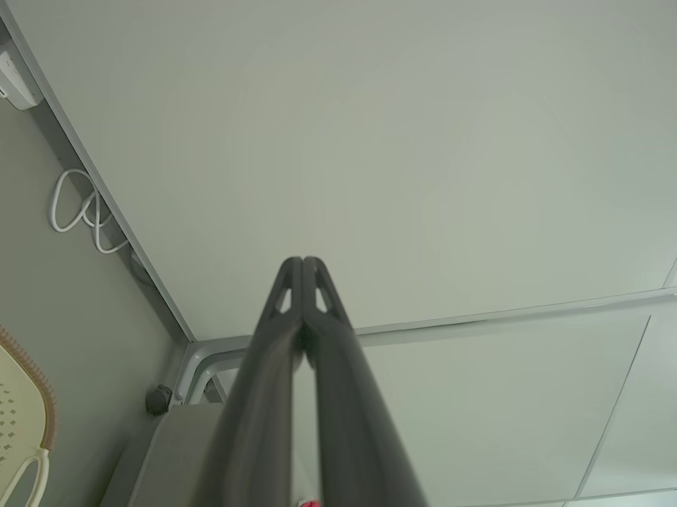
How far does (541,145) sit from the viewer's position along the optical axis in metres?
0.630

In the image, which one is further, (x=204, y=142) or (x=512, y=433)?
(x=512, y=433)

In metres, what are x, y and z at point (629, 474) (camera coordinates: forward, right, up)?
(1.305, 1.079, -0.824)

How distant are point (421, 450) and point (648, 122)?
1091mm

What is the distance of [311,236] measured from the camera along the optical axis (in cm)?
70.8

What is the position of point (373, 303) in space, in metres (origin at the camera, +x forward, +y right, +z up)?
(0.820, 0.082, -0.116)

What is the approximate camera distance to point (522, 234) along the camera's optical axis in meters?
0.733

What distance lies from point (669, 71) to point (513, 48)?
27.7cm

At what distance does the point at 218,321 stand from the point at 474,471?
42.93 inches

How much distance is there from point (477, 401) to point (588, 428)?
0.429 meters

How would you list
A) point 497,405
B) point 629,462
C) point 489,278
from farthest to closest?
point 629,462, point 497,405, point 489,278

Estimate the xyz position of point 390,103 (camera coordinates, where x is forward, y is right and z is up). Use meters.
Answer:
(0.572, 0.087, 0.252)

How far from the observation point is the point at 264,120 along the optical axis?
0.572 meters

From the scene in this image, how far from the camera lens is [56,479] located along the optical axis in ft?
1.659

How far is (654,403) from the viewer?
1.037m

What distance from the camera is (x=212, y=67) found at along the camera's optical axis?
52.1cm

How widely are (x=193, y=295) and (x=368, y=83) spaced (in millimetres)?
584

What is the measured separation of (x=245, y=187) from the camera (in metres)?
0.639

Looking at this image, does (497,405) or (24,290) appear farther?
(497,405)

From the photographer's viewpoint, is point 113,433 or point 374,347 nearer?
point 113,433

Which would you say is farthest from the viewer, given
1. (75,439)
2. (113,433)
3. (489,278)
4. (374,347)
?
(374,347)

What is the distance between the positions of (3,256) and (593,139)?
1.012 meters

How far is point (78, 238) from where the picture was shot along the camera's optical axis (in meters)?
0.638
